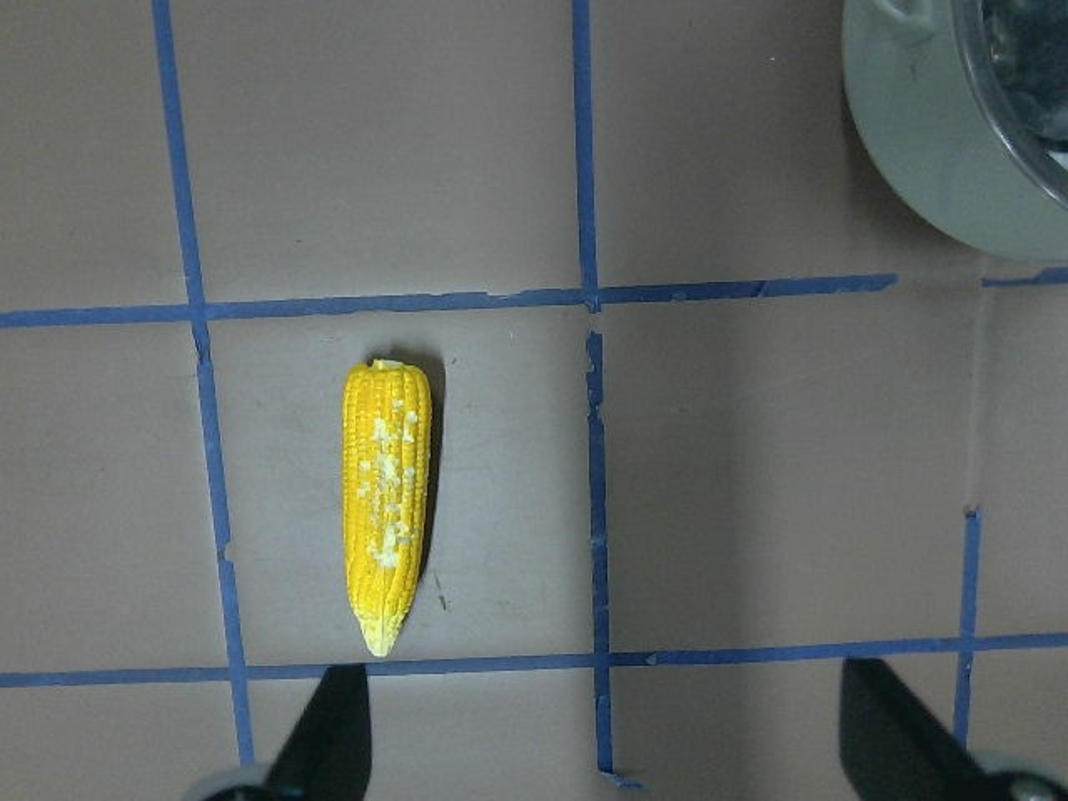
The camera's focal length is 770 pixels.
Please check if the corn's width goes beyond 3 centimetres. Yes or no?
Yes
Tell me the actual length of the corn. Use centimeters. Just the number.
18.4
